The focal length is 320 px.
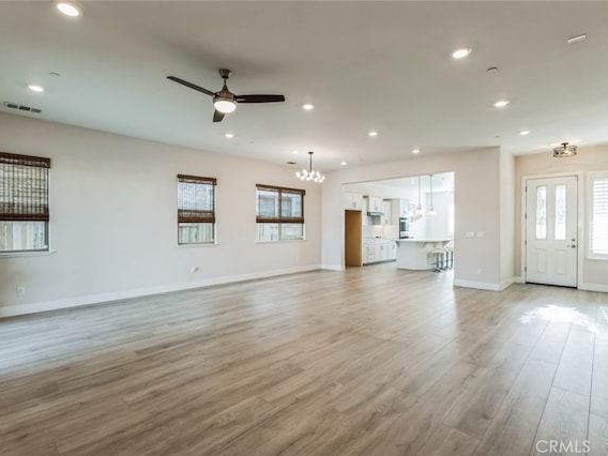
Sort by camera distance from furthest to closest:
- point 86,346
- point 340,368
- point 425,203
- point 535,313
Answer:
1. point 425,203
2. point 535,313
3. point 86,346
4. point 340,368

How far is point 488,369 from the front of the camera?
3017 millimetres

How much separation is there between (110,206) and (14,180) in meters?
1.35

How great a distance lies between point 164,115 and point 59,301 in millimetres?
3559

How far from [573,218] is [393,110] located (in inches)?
209

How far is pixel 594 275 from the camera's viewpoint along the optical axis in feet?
21.8

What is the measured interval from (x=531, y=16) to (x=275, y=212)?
700cm

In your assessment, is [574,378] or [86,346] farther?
[86,346]

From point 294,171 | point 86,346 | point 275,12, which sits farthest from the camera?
point 294,171

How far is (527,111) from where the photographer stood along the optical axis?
15.1 feet

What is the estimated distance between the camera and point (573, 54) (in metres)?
3.04

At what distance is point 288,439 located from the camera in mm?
2054

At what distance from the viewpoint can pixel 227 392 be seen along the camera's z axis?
265 centimetres

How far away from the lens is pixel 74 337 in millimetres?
3975

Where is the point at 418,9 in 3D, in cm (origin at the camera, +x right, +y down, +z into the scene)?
(88, -169, 244)

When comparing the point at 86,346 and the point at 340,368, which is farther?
the point at 86,346

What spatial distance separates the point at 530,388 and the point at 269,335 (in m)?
2.72

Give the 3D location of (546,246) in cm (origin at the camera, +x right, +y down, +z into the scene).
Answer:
(552, 43, 719)

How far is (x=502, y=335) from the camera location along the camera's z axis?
3.95 metres

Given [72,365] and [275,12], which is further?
[72,365]

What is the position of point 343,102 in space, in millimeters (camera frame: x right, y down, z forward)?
(535, -1720, 4336)

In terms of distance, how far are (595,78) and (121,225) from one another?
733cm

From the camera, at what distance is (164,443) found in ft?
6.65
